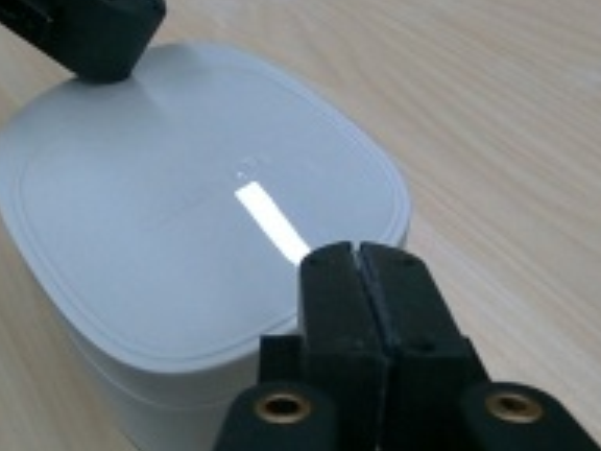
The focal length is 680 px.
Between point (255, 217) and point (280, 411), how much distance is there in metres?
0.066

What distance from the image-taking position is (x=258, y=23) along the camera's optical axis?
37.2 cm

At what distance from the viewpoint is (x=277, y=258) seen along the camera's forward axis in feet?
0.371

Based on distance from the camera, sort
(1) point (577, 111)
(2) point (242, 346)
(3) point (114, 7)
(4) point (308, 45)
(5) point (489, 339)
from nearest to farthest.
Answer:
(2) point (242, 346) → (3) point (114, 7) → (5) point (489, 339) → (1) point (577, 111) → (4) point (308, 45)

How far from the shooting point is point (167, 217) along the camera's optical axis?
135mm

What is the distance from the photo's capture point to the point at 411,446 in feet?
0.244

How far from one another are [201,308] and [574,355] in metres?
0.181

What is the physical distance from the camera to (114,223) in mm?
134

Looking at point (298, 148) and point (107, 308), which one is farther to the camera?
point (298, 148)

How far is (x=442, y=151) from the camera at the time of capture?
1.017ft

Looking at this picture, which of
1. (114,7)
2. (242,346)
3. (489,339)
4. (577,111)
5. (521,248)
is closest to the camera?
(242,346)

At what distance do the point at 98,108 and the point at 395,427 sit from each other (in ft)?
0.362

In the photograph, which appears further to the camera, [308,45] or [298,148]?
[308,45]

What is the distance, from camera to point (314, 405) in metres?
0.069

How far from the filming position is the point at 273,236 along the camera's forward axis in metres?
0.123

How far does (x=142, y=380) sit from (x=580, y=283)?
200 mm

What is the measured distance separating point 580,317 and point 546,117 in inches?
4.44

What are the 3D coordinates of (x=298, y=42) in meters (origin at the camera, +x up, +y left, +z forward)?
(0.096, 0.001, 0.361)

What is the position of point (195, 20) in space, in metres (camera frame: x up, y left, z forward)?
(0.111, 0.057, 0.373)

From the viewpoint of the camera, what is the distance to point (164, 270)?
0.127 meters

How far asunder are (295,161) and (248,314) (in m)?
0.051

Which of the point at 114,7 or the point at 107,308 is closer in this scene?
the point at 107,308

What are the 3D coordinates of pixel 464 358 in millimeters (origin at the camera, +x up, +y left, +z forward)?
(-15, -18, 74)
